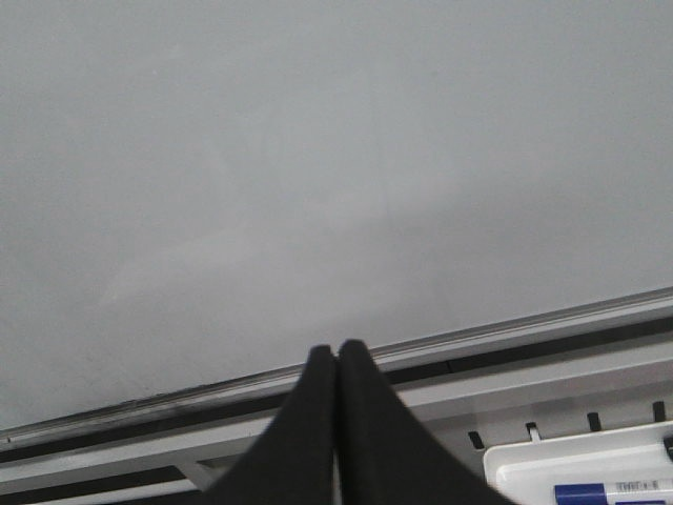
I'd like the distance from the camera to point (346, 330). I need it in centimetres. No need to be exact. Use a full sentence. From the viewpoint of this photo, point (346, 330) is 31 cm away.
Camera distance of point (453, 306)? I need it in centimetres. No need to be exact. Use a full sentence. The distance from the camera to point (453, 306) is 29 cm.
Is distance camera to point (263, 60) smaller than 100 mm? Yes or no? No
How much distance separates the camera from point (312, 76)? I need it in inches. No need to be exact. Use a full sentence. The depth of point (312, 76) is 9 in.
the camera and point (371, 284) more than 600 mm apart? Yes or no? No
